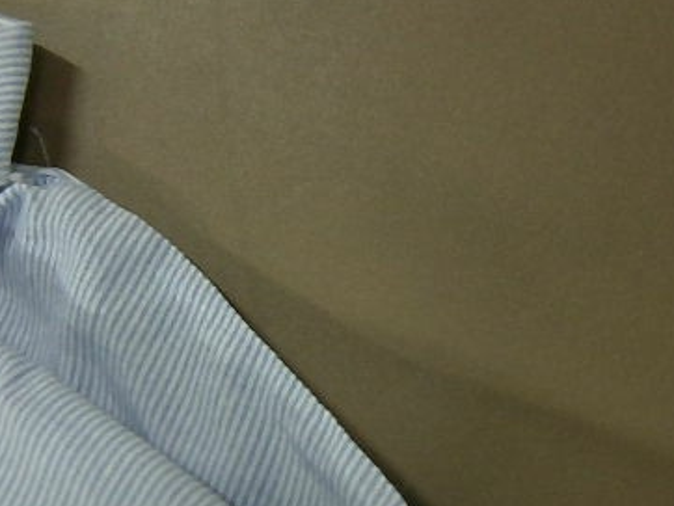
Looking through the camera, point (671,259) is about 19.3 cm away.
Of point (123,499) and point (507,6), the lower depth value goes to point (123,499).
Point (142,311) sits 22.0 cm from the camera.
